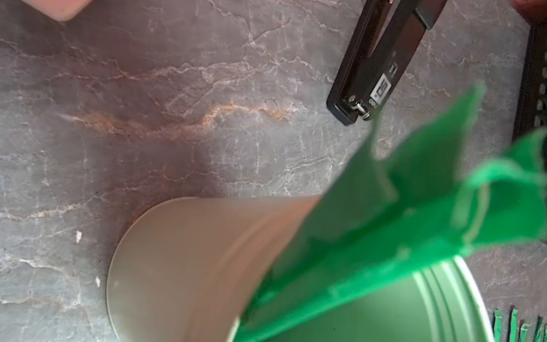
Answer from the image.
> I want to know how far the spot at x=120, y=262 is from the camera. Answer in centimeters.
Maybe 20.1 cm.
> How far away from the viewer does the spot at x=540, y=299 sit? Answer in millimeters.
It's 630 mm away.
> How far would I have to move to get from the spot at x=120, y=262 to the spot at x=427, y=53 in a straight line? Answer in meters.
0.374 m or so.
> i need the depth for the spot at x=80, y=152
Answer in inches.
7.8 in or so.
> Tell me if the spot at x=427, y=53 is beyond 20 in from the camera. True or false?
false
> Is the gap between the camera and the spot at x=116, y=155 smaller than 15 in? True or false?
true
